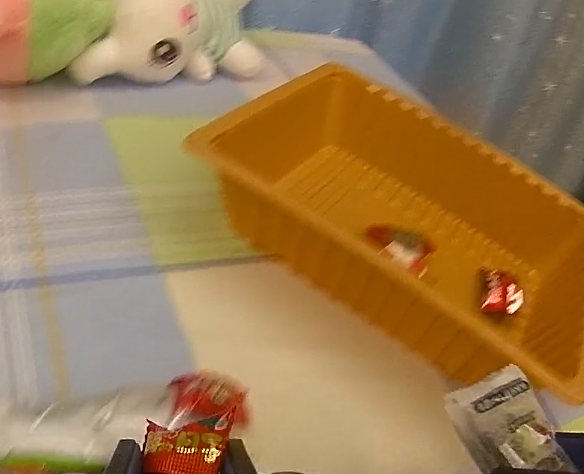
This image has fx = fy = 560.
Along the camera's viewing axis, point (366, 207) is 43.8 centimeters out.
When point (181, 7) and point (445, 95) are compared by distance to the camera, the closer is point (181, 7).
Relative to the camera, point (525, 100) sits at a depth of 120.5 centimeters.
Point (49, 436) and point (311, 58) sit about 56.3 centimeters from each other.
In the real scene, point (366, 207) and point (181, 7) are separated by 24.7 centimeters, point to point.
